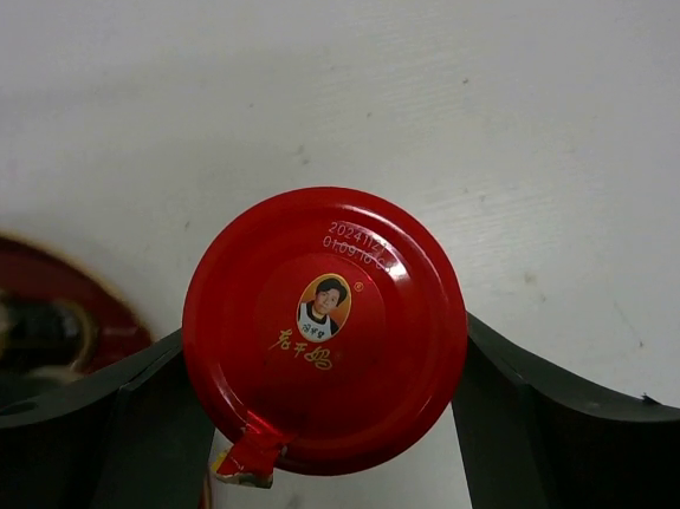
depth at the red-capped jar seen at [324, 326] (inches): 4.0
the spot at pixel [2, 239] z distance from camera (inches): 9.7
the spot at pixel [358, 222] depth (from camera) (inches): 4.2
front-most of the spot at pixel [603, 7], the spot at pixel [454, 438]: spot at pixel [454, 438]
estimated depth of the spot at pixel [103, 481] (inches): 2.9
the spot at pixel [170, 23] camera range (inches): 11.5
